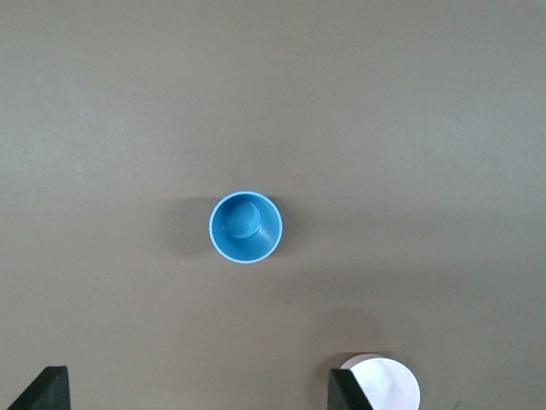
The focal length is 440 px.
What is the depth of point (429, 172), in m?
0.607
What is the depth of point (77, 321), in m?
0.616
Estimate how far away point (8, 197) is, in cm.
59.5
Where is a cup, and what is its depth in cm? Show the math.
Location: (246, 223)
Edge pixels: (245, 191), (245, 262)
Size in pixels = 262 - 191 = 71 px
Physical size: about 9.4 cm
Depth = focal length * physical size / size in pixels = 440 * 9.4 / 71 = 58.3 cm
